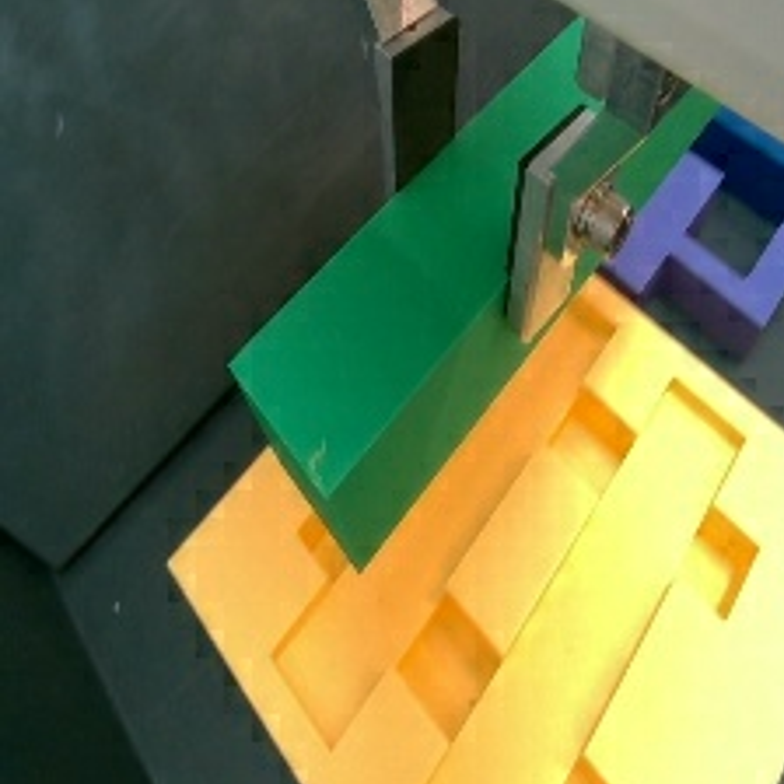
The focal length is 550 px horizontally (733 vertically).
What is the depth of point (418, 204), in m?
0.14
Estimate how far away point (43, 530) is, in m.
0.29
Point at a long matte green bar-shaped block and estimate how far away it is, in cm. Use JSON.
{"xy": [376, 372], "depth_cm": 12.3}
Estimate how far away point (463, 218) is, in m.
0.14
